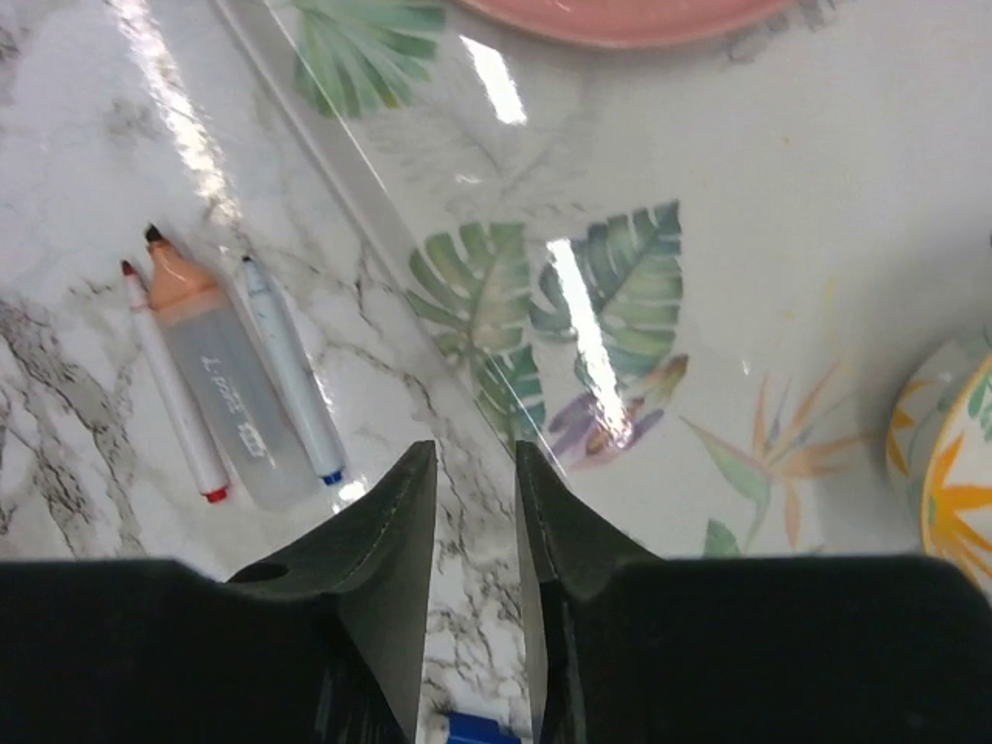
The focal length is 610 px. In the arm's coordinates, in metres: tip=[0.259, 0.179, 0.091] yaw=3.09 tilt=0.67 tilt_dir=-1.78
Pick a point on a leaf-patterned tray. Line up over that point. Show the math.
Leaf-patterned tray: pixel (684, 264)
Where the gripper would land: (458, 386)
Offset right in the picture ≈ 0.081 m
Offset up in the picture ≈ 0.043 m
Picture right, in the arm's axes = (cos(yaw), sin(yaw)) = (cos(3.09), sin(3.09)) = (-0.999, 0.052)
Picture up, in the arm's axes = (-sin(yaw), cos(yaw)) = (-0.052, -0.999)
Move = offset right × picture right + offset up × picture up = 0.081 × (-0.999, 0.052) + 0.043 × (-0.052, -0.999) = (-0.083, -0.039) m
Goal = tip + move = (0.259, 0.179) + (-0.083, -0.039) = (0.176, 0.140) m
Length of the move = √((-0.083)² + (-0.039)²) = 0.092 m
Lined up to begin with (within 0.02 m)? 0.092 ≥ 0.02, so no
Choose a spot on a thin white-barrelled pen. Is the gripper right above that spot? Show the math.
Thin white-barrelled pen: pixel (304, 403)
Where the gripper would land: (458, 386)
Offset right in the picture ≈ -0.054 m
Offset up in the picture ≈ -0.003 m
Picture right, in the arm's axes = (cos(yaw), sin(yaw)) = (cos(3.09), sin(3.09)) = (-0.999, 0.052)
Picture up, in the arm's axes = (-sin(yaw), cos(yaw)) = (-0.052, -0.999)
Move = offset right × picture right + offset up × picture up = -0.054 × (-0.999, 0.052) + (-0.003) × (-0.052, -0.999) = (0.054, 0.000) m
Goal = tip + move = (0.259, 0.179) + (0.054, 0.000) = (0.313, 0.179) m
Length of the move = √(0.054² + 0.000²) = 0.054 m
Lined up (within 0.02 m)? 0.054 ≥ 0.02, so no
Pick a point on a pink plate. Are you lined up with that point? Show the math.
Pink plate: pixel (622, 24)
Where the gripper would land: (458, 386)
Offset right in the picture ≈ 0.052 m
Offset up in the picture ≈ 0.116 m
Picture right, in the arm's axes = (cos(yaw), sin(yaw)) = (cos(3.09), sin(3.09)) = (-0.999, 0.052)
Picture up, in the arm's axes = (-sin(yaw), cos(yaw)) = (-0.052, -0.999)
Move = offset right × picture right + offset up × picture up = 0.052 × (-0.999, 0.052) + 0.116 × (-0.052, -0.999) = (-0.058, -0.113) m
Goal = tip + move = (0.259, 0.179) + (-0.058, -0.113) = (0.201, 0.066) m
Length of the move = √((-0.058)² + (-0.113)²) = 0.127 m
Lined up (within 0.02 m)? 0.127 ≥ 0.02, so no
